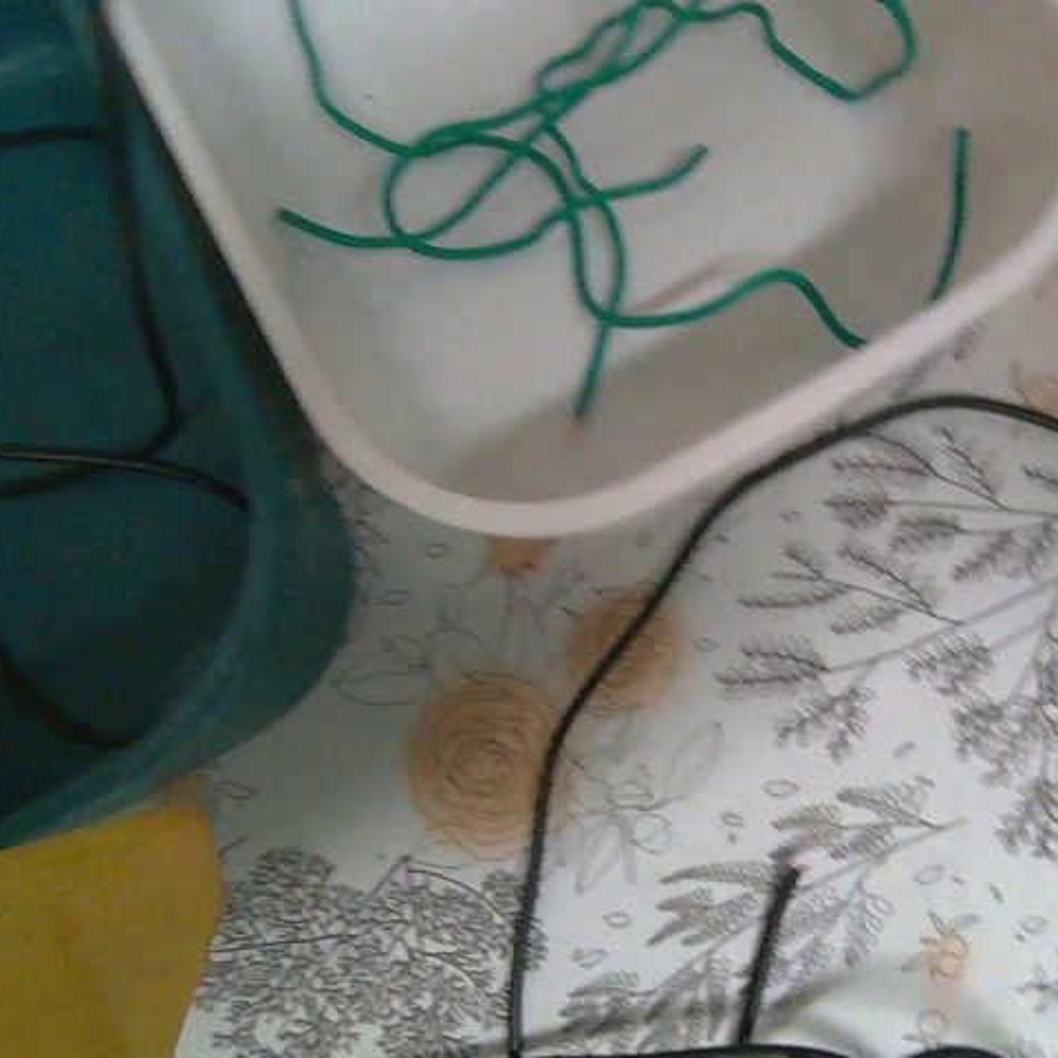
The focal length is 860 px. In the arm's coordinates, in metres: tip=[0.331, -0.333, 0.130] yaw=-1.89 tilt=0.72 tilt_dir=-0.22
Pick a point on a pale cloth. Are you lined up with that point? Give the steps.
Pale cloth: at (973, 662)
Spot straight below the gripper: (685, 798)
Error right in the picture ≈ 0.067 m
Error up in the picture ≈ 0.030 m
Picture right, in the arm's axes = (cos(yaw), sin(yaw)) = (cos(-1.89), sin(-1.89)) = (-0.314, -0.949)
Picture up, in the arm's axes = (-sin(yaw), cos(yaw)) = (0.949, -0.314)
Move = error right · picture right + error up · picture up = 0.067 · (-0.314, -0.949) + 0.030 · (0.949, -0.314) = (0.007, -0.073) m
Goal = tip + move = (0.331, -0.333) + (0.007, -0.073) = (0.338, -0.406) m
Length of the move = √(0.007² + (-0.073)²) = 0.073 m
Lined up (within 0.02 m)? 0.073 ≥ 0.02, so no
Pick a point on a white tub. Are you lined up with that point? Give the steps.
White tub: at (466, 419)
Spot straight below the gripper: (685, 798)
Error right in the picture ≈ -0.053 m
Error up in the picture ≈ 0.092 m
Picture right, in the arm's axes = (cos(yaw), sin(yaw)) = (cos(-1.89), sin(-1.89)) = (-0.314, -0.949)
Picture up, in the arm's axes = (-sin(yaw), cos(yaw)) = (0.949, -0.314)
Move = error right · picture right + error up · picture up = -0.053 · (-0.314, -0.949) + 0.092 · (0.949, -0.314) = (0.104, 0.021) m
Goal = tip + move = (0.331, -0.333) + (0.104, 0.021) = (0.435, -0.312) m
Length of the move = √(0.104² + 0.021²) = 0.106 m
Lined up (within 0.02 m)? 0.106 ≥ 0.02, so no
